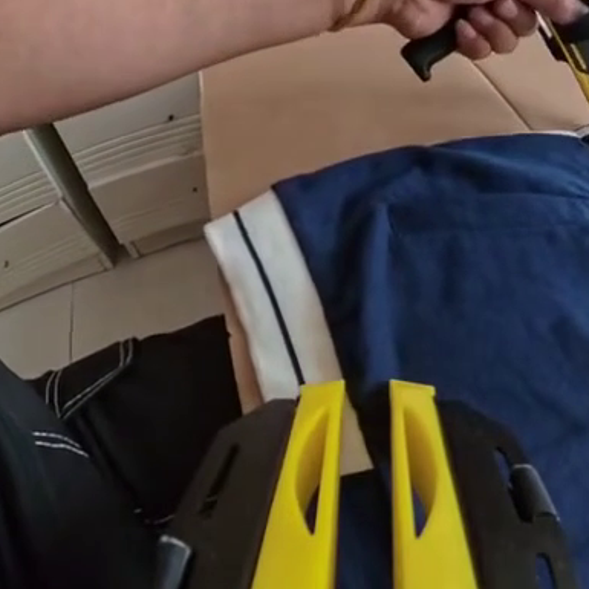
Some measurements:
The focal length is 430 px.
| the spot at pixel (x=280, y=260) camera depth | 39cm. |
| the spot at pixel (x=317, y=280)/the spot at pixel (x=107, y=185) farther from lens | The spot at pixel (x=107, y=185). |
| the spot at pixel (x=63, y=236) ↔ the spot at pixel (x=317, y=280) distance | 148cm. |
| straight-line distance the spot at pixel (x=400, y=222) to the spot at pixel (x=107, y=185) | 130cm. |
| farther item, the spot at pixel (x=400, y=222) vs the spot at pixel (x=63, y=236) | The spot at pixel (x=63, y=236). |
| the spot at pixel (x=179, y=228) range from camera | 172cm. |
